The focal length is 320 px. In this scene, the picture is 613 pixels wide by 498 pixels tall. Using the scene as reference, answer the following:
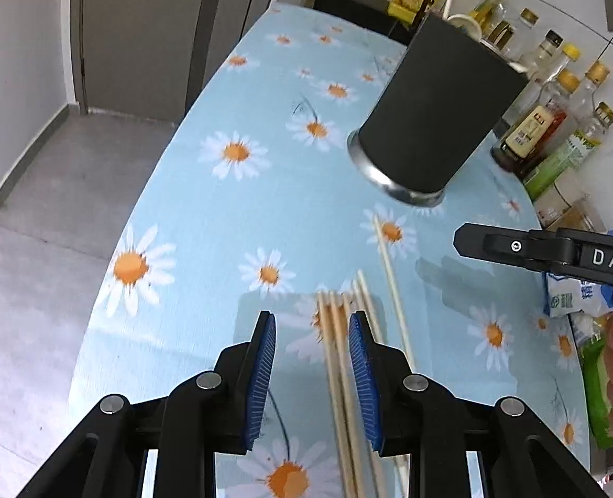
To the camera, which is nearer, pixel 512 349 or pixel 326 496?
pixel 326 496

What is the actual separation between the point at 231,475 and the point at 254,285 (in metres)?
0.118

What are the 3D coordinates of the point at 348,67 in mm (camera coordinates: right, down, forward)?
(64, -281, 445)

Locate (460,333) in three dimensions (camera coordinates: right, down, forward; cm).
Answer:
(12.5, 6.9, 23.6)

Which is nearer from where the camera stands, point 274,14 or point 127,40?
point 274,14

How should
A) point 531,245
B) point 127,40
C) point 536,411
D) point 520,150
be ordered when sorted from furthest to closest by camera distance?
1. point 127,40
2. point 520,150
3. point 536,411
4. point 531,245

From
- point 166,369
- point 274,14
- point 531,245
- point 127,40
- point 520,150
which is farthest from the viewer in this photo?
point 127,40

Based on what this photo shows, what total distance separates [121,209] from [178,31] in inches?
30.82

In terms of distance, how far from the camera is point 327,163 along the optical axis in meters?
0.293

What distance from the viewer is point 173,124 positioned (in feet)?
4.863

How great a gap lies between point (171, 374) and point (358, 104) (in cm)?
36.5

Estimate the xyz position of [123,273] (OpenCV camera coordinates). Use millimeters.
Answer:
(-114, 16, 178)

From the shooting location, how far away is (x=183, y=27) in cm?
103.7

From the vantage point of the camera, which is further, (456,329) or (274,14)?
(274,14)

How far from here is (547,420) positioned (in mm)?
211

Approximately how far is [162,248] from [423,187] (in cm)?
23.7

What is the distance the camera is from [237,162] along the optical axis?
0.846ft

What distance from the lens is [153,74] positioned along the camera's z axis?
1.223m

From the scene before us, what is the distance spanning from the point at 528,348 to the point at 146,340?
32.2 cm

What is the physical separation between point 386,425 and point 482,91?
0.241 m

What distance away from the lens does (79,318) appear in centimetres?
89.5

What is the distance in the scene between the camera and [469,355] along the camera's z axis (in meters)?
0.226

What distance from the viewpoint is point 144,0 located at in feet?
2.975
